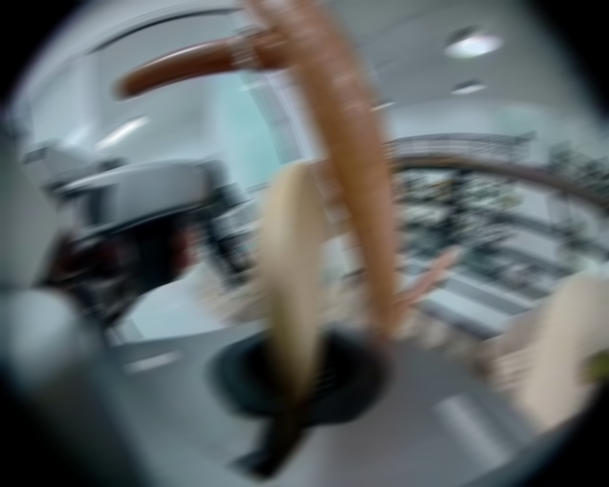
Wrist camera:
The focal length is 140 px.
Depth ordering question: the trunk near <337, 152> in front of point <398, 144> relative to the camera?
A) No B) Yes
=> B
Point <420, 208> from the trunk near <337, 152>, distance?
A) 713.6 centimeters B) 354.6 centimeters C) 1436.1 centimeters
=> A
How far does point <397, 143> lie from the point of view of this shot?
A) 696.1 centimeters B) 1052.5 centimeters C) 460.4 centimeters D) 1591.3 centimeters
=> C
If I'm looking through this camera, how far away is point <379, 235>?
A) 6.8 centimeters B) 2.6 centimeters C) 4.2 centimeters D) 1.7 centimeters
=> A
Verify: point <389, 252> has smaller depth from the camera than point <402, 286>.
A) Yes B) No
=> A
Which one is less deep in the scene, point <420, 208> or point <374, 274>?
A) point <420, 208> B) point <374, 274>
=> B
